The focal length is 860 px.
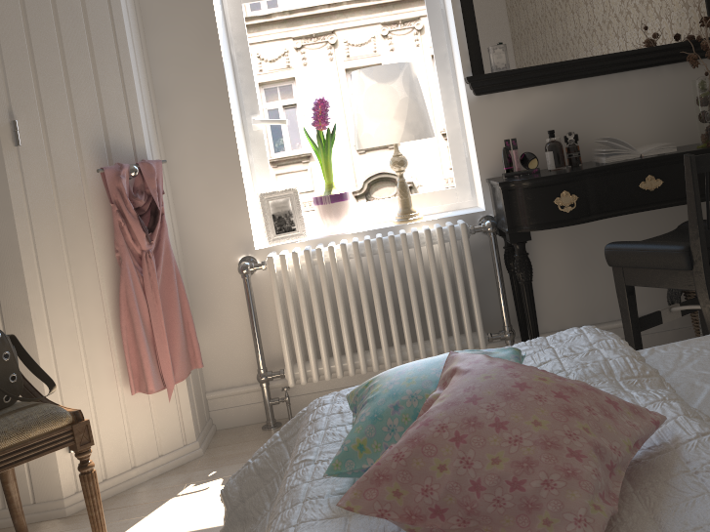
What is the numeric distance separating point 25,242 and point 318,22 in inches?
60.1

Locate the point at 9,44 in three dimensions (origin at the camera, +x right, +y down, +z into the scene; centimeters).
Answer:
(-115, -74, 286)

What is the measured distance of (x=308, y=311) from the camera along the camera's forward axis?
345cm

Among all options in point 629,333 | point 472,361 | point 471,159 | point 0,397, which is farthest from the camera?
point 471,159

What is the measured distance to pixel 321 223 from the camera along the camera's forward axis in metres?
3.58

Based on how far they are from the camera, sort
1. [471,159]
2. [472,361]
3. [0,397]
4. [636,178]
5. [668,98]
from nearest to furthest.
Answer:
[472,361], [0,397], [636,178], [668,98], [471,159]

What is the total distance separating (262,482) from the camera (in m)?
1.94

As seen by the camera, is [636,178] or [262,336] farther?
[262,336]

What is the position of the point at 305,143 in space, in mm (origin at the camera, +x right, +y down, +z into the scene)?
(-217, -534, 3726)

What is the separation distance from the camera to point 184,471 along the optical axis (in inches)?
126

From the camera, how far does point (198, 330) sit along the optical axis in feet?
11.8

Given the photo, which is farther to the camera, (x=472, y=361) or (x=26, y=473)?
(x=26, y=473)

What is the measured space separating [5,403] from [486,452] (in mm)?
1750

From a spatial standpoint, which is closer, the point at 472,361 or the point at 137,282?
the point at 472,361

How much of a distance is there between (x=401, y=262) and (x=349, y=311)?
295mm

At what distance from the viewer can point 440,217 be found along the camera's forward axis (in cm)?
354

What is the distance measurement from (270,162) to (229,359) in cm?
85

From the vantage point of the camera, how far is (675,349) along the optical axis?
6.22ft

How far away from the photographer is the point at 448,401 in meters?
1.26

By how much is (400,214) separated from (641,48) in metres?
1.20

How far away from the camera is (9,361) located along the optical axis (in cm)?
249

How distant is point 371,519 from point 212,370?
2.39 meters

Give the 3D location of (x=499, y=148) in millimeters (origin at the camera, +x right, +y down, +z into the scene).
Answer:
(590, -476, 3463)
